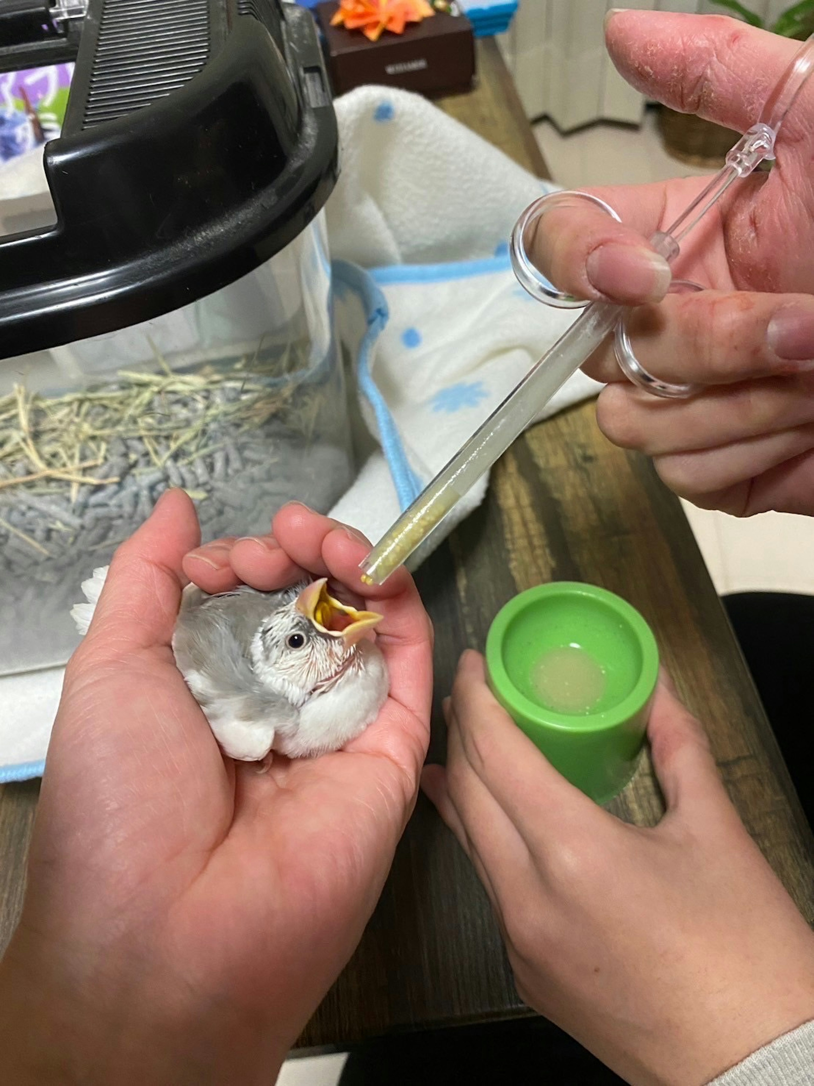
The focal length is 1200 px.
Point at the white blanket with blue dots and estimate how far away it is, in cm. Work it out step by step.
Position in the image: (428, 295)
Edges: (418, 97), (434, 546)
Span in the image = √((434 - 418)² + (546 - 97)²) = 449 px
Actual span ≈ 17.0 cm
Distance = focal length · actual span / span in the image = 1200 · 17.0 / 449 = 45.4 cm
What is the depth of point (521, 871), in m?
0.307
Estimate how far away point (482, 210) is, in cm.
47.5
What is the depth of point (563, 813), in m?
0.308
